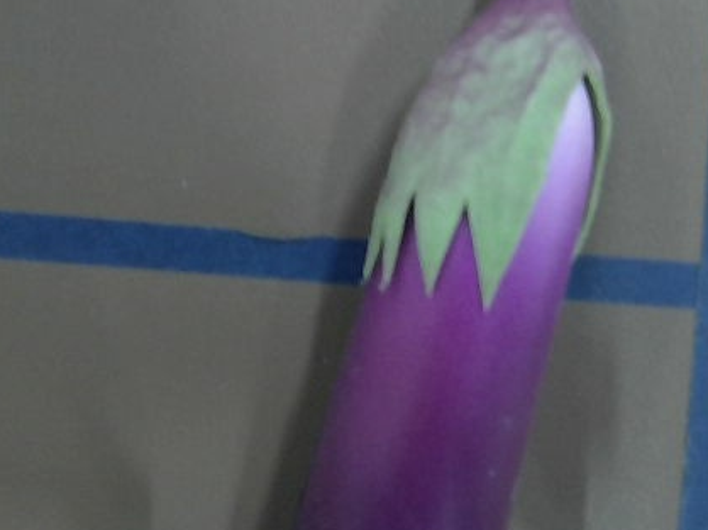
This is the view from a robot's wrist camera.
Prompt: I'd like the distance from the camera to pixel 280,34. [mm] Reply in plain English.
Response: Around 163 millimeters.

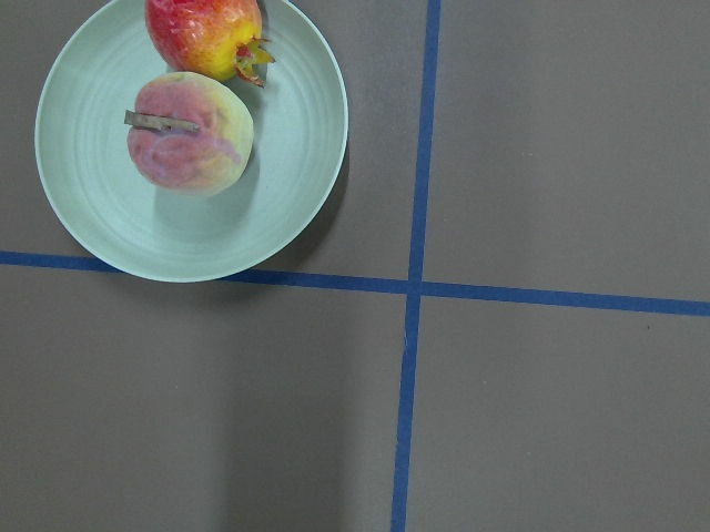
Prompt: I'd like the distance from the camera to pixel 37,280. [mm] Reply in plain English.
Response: Around 393 millimeters.

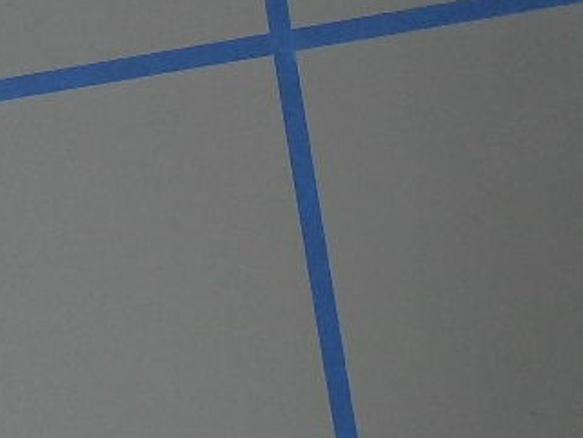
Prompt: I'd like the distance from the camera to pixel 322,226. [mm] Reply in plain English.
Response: Around 389 millimeters.

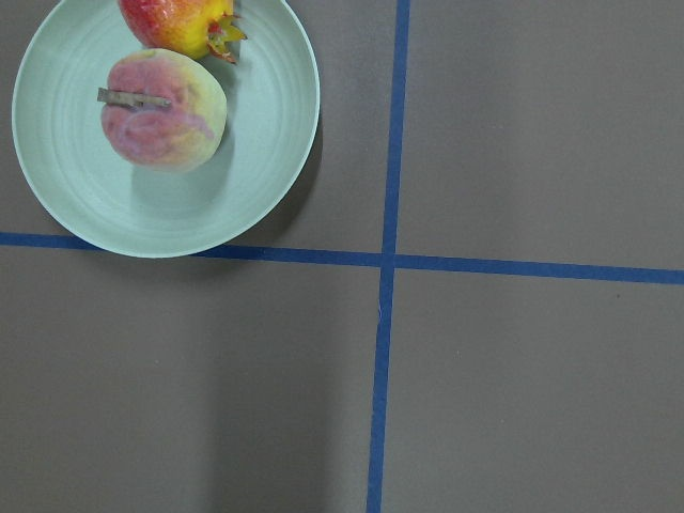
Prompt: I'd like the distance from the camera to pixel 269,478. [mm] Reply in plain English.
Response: Around 362 millimeters.

